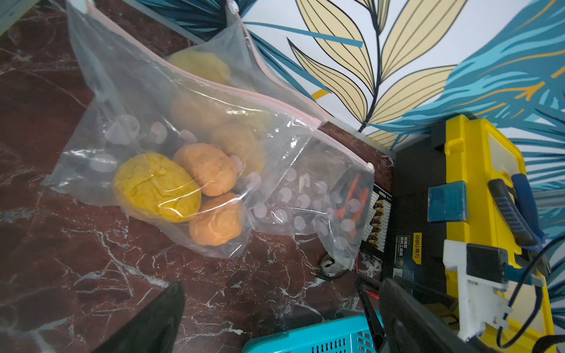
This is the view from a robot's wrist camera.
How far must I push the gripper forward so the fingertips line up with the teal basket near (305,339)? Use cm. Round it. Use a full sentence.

Looking down the gripper's axis, the fingertips are behind the teal basket near (305,339) by 7 centimeters.

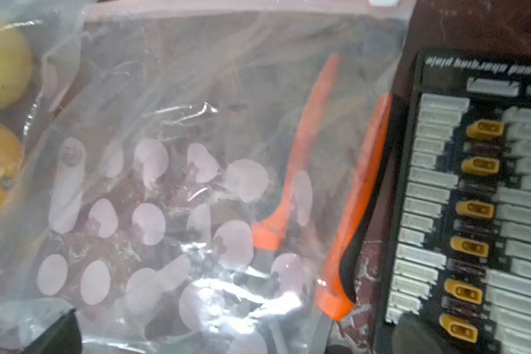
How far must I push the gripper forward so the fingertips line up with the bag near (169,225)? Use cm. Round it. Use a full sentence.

Looking down the gripper's axis, the fingertips are behind the bag near (169,225) by 10 centimeters.

